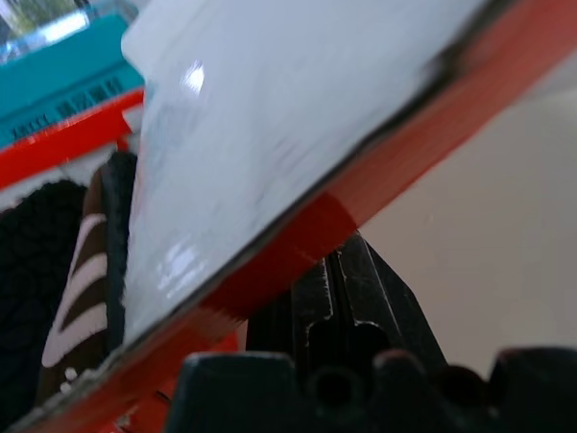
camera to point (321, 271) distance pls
~75 millimetres
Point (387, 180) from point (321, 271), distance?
~22 millimetres
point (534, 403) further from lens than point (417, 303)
no
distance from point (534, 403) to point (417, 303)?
~25 millimetres
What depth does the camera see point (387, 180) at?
~73 millimetres
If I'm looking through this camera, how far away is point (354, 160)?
~64 millimetres
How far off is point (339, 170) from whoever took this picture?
~64 millimetres
